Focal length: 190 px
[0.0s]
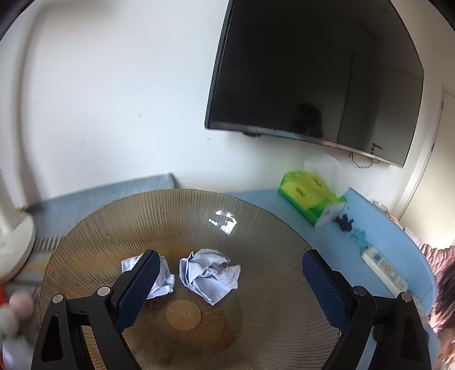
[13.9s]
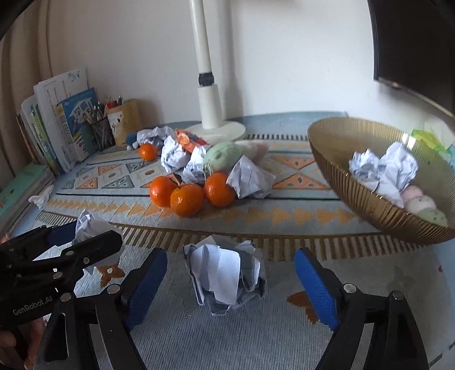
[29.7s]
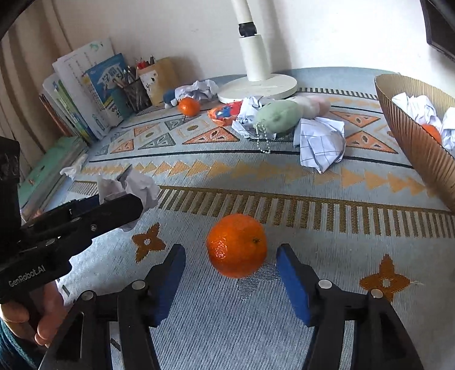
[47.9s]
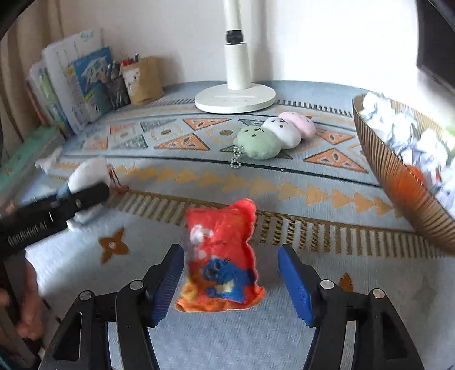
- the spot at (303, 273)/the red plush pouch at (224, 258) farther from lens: The red plush pouch at (224, 258).
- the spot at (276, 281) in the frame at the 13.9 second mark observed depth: 0.14 m.
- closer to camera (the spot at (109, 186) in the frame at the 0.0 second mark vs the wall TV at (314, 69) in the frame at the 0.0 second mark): The wall TV at (314, 69) in the frame at the 0.0 second mark.
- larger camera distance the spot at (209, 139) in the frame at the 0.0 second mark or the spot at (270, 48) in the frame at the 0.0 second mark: The spot at (209, 139) in the frame at the 0.0 second mark.
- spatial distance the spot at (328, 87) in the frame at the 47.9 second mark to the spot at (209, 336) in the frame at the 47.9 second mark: 0.47 m.
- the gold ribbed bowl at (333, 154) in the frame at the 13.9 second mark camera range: 0.26 m.
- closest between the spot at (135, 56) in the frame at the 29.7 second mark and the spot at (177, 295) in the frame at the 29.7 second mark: The spot at (177, 295) in the frame at the 29.7 second mark.
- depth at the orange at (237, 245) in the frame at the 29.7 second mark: 0.10 m.
